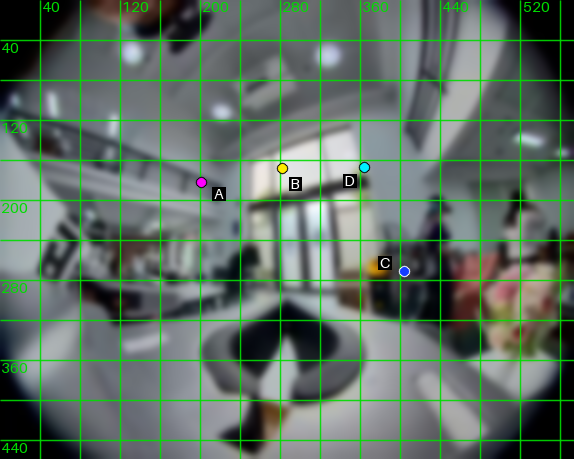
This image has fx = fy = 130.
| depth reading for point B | 4.0 meters |
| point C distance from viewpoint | 1.9 meters |
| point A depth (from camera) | 4.0 meters |
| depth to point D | 2.8 meters |
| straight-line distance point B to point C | 4.0 meters |
